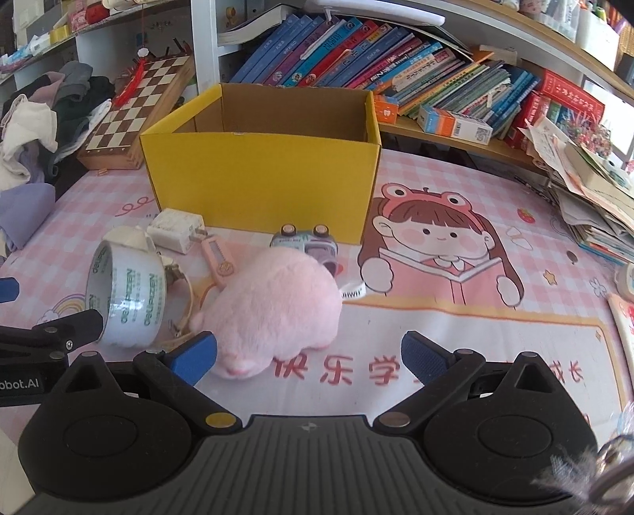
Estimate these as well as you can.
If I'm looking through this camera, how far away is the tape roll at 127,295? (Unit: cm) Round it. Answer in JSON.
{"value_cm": 17}
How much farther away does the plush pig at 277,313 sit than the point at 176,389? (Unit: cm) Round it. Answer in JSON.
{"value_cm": 11}
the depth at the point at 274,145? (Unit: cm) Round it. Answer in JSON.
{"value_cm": 24}
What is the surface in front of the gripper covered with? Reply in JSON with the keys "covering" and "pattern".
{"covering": "a pink and white mat or tablecloth", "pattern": "checks with a cartoon girl reading a book"}
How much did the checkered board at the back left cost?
Can't tell from the photo.
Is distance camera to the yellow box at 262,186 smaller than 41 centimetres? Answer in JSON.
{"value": true}
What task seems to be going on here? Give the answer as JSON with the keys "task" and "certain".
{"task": "probably picking up small items from the table, perhaps to put them in the open box", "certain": false}
